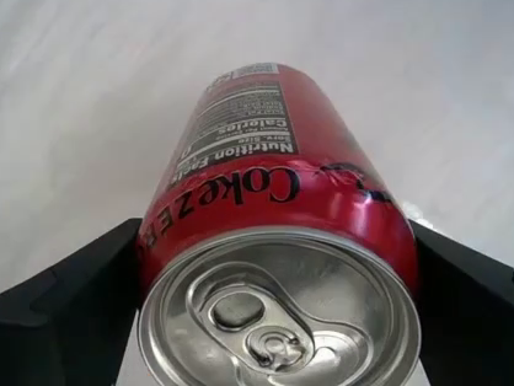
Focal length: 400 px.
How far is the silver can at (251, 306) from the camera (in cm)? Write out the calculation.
Real size ≈ 5.0 cm
Edge pixels: (144, 306), (413, 306)
Apparent size = 413 - 144 = 269 px
Distance from the camera = focal length * real size / apparent size = 400 * 5.0 / 269 = 7.4 cm
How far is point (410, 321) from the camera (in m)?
0.075
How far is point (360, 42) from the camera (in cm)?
25.0
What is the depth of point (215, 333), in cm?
8.0
